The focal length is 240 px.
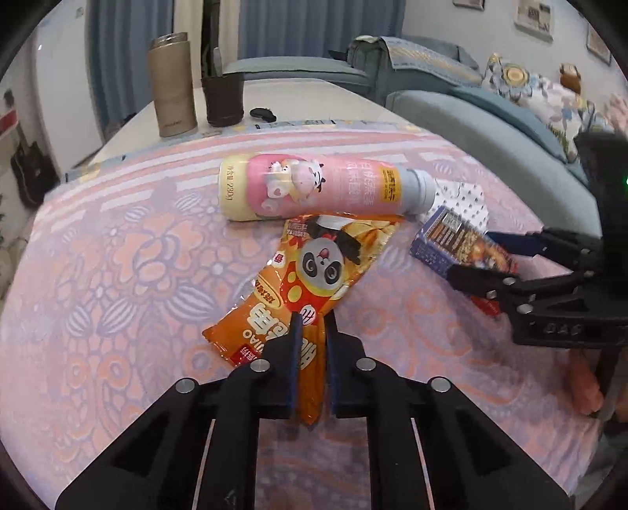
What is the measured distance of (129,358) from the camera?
10.3 cm

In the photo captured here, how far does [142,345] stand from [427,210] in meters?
0.236

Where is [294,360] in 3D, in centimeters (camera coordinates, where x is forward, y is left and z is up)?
(8.5, 0.7, -3.8)

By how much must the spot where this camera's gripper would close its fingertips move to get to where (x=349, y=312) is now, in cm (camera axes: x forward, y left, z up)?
(1.0, -2.1, 0.3)

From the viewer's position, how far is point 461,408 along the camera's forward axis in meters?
0.053

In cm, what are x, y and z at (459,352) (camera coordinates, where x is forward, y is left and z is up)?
(12.4, -9.1, -5.9)

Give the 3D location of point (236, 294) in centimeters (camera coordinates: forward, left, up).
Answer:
(14.2, 4.7, -2.1)

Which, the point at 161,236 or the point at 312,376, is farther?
the point at 161,236

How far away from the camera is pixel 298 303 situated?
125 mm

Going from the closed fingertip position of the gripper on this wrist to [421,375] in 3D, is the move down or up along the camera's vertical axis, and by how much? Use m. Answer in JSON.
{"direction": "down", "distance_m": 0.031}

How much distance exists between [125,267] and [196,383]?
136mm

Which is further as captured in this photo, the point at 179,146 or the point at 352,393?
the point at 179,146

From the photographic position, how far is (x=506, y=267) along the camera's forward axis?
151mm

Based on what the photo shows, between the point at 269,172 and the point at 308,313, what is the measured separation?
0.095 meters

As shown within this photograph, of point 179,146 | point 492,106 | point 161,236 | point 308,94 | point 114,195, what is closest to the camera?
point 161,236

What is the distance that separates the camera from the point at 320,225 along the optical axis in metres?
0.122

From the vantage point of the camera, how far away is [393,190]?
17.0 centimetres

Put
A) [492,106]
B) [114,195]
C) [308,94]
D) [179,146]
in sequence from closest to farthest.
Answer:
[114,195]
[179,146]
[308,94]
[492,106]

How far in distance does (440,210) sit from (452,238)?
3.2 centimetres

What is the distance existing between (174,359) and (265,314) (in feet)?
0.196

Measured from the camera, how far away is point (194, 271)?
0.150 m

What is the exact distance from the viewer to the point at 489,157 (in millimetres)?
545

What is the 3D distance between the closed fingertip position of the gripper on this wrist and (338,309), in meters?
0.019

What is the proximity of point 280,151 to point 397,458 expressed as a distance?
0.298 m

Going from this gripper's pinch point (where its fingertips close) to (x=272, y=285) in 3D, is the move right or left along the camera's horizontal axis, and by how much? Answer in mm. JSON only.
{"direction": "left", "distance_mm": 24}

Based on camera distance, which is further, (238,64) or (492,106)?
(238,64)

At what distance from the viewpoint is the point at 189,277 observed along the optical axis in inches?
5.75
